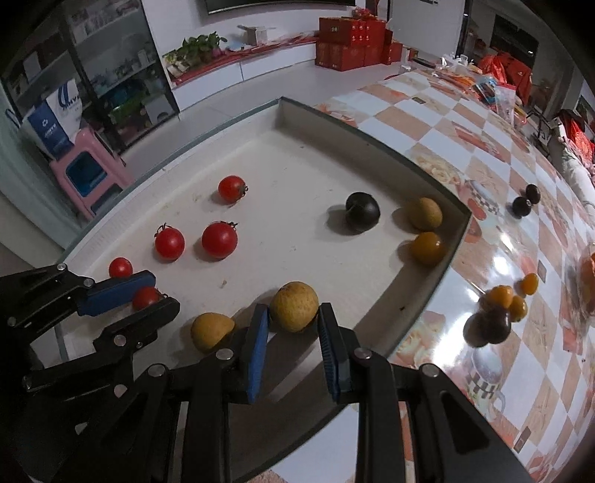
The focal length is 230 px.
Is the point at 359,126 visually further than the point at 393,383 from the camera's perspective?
Yes

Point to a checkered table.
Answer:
(483, 156)

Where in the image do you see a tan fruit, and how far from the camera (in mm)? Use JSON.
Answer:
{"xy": [293, 307], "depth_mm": 109}

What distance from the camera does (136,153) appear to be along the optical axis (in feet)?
3.760

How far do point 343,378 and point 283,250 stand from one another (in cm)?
9.7

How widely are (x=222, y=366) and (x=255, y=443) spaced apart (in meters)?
0.073

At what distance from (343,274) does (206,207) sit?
11.6cm

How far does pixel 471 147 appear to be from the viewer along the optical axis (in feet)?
0.706

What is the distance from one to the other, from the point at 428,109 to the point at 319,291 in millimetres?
339

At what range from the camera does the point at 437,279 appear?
0.109 meters

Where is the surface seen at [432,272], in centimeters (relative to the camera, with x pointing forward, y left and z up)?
(13.0, -9.2, -1.2)

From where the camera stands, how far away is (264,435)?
99mm

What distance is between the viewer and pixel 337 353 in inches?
3.13

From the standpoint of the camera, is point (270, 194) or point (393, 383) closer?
point (393, 383)

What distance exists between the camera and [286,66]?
151.0 centimetres

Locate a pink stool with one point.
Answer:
[89,175]

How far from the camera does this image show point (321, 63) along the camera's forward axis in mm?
1631

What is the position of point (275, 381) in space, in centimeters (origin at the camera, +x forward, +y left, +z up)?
(11.4, 0.9, -7.2)

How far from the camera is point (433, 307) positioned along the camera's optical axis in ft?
0.438

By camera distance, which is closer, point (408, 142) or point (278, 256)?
point (278, 256)
